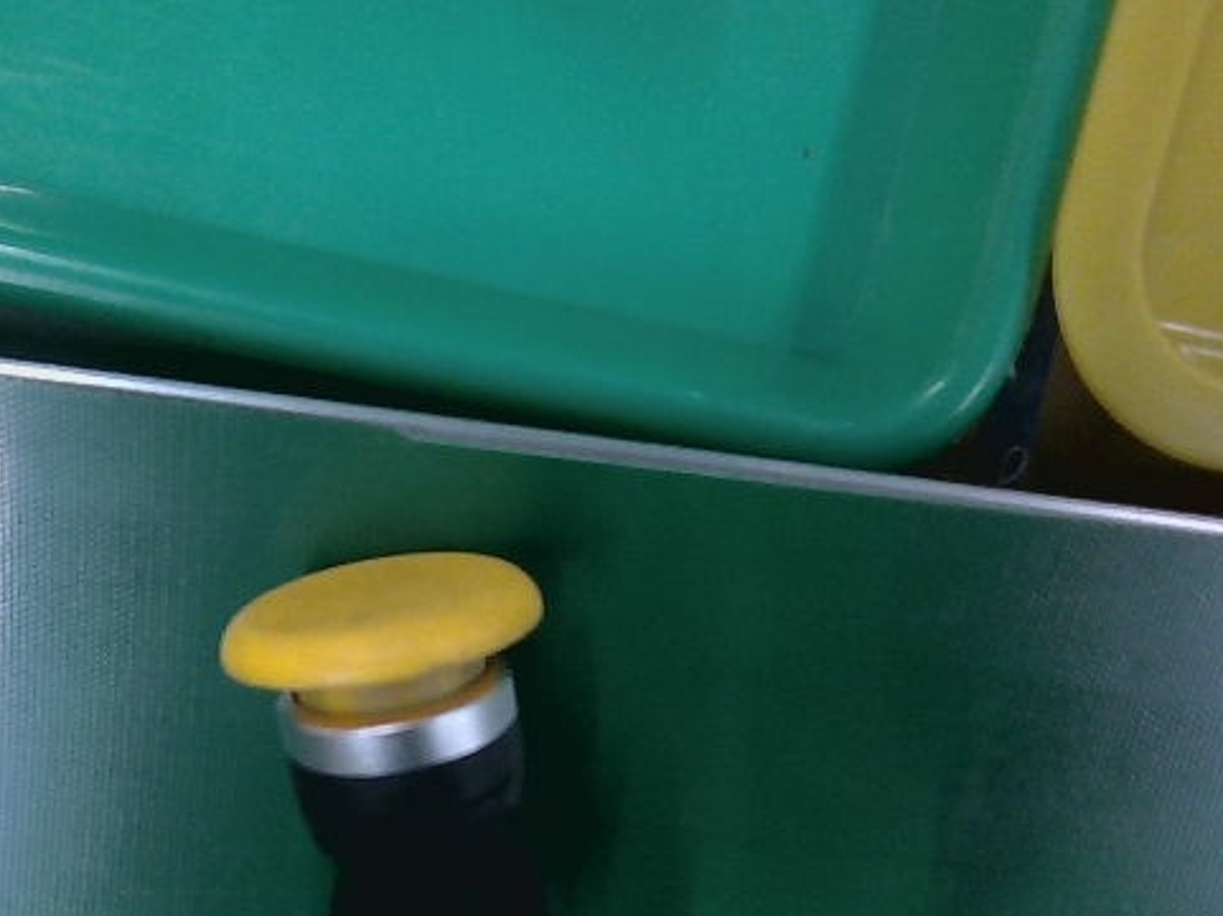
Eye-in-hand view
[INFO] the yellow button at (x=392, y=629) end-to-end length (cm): 4.1
